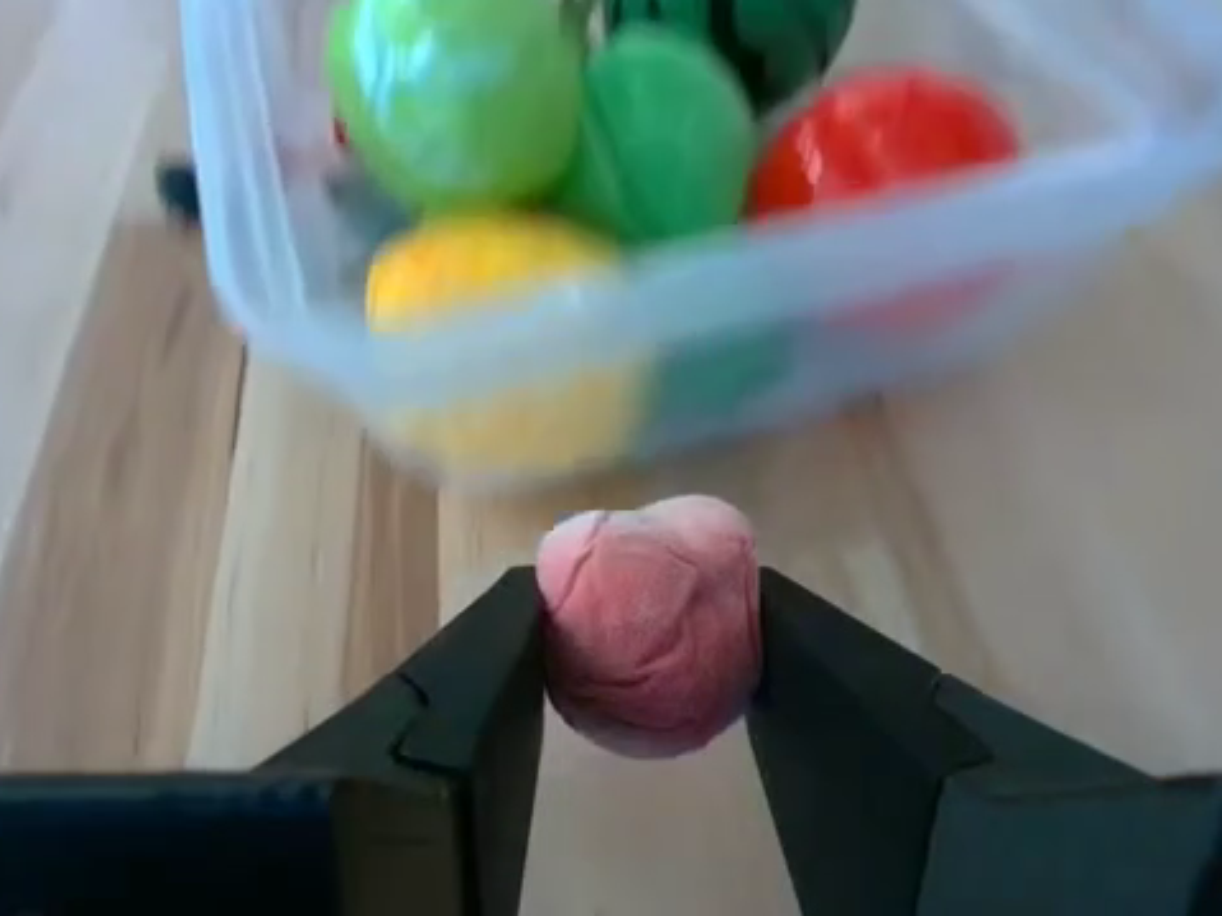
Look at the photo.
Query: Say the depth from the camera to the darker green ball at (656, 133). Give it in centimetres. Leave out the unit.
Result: 15.8
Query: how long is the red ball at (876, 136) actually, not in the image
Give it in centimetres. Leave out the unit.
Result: 4.7
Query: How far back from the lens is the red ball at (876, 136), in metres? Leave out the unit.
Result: 0.160
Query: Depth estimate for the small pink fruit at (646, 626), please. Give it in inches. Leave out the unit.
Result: 3.6
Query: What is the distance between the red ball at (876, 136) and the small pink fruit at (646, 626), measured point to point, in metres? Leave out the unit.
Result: 0.118
